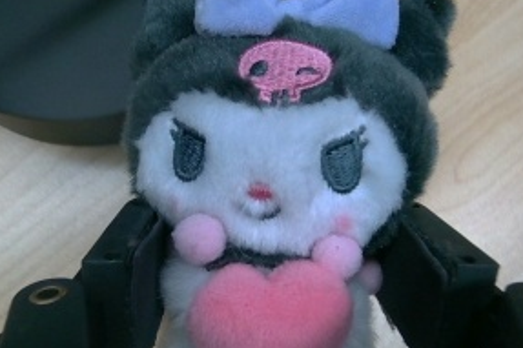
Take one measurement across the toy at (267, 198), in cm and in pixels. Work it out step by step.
Real size ≈ 5.1 cm
Opposite edges: (146, 198), (412, 198)
Size in pixels = 412 − 146 = 266 px
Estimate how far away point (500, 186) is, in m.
0.171
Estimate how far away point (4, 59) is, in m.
0.175
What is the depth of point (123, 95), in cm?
17.5
